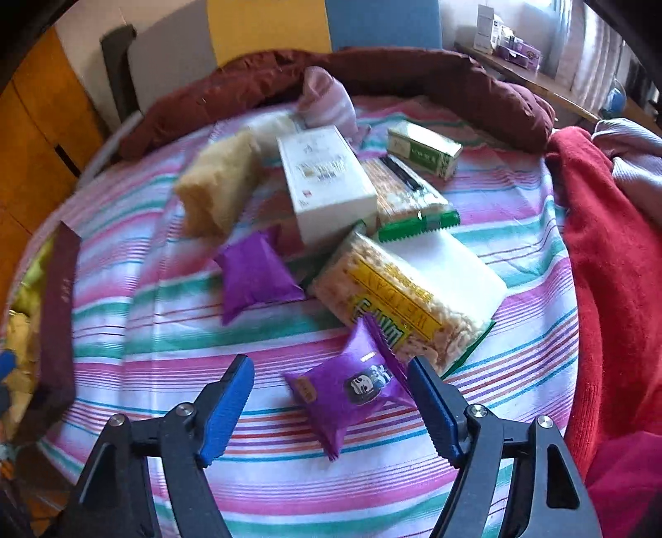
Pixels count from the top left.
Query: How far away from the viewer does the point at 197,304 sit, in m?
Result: 0.172
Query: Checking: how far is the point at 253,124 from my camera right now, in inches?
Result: 7.5
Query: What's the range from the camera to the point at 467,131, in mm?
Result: 246
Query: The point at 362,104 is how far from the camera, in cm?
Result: 28.0
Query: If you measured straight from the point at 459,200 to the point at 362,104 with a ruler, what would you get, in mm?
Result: 205
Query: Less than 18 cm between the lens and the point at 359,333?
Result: yep
